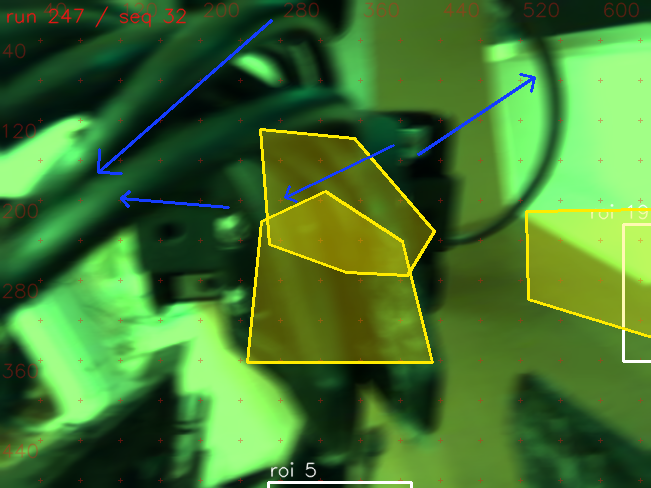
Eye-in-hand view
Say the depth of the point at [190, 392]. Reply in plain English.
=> About 74.9 cm.
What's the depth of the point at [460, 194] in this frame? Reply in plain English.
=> Close to 105.7 cm.
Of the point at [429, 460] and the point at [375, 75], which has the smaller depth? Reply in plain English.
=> Should be the point at [429, 460].
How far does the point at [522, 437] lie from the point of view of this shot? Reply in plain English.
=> Somewhere near 8.7 cm.
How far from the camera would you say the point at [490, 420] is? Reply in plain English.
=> That's 53.9 cm.
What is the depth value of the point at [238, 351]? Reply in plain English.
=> It's about 11.9 cm away.
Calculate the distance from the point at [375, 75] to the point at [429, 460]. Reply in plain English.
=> I get 75.1 cm.
